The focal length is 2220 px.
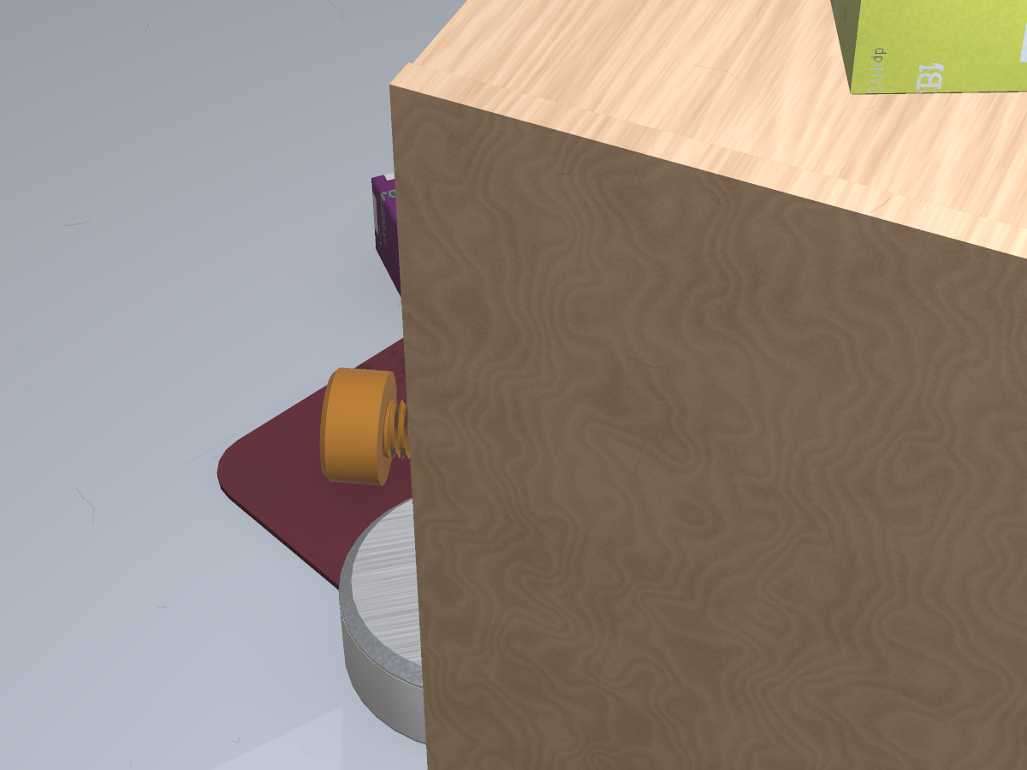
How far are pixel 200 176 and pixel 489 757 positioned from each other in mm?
410

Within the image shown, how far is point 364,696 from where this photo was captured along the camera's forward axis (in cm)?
66.7

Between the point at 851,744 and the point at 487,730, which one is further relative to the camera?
the point at 487,730

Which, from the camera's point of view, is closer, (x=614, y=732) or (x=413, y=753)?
(x=614, y=732)

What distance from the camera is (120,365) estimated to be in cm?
79.1

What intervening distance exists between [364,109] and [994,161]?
1.798 ft

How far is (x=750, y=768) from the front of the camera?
1.559 ft

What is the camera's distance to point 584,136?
38.3cm

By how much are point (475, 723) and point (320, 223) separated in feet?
1.222

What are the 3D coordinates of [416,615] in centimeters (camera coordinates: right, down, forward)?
(-2.9, 6.8, 65.5)

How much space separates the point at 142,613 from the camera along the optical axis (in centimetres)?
70.6

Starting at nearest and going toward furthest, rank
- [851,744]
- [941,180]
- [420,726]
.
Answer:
[941,180] → [851,744] → [420,726]

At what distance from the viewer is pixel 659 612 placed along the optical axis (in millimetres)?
455

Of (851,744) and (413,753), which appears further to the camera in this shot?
(413,753)

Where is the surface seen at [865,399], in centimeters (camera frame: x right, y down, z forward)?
(6.2, 0.3, 39.3)

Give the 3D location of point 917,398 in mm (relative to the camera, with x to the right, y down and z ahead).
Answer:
(70, 2, 387)

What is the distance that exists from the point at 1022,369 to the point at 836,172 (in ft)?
0.149

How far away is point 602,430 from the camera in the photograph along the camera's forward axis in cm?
42.8

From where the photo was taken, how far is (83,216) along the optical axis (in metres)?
0.853

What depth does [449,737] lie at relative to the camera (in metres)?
0.517

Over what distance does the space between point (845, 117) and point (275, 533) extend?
37.9 centimetres

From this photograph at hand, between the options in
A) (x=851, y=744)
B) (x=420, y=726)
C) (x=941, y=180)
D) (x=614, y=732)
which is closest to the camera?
(x=941, y=180)

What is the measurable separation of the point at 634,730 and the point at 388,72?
0.489m
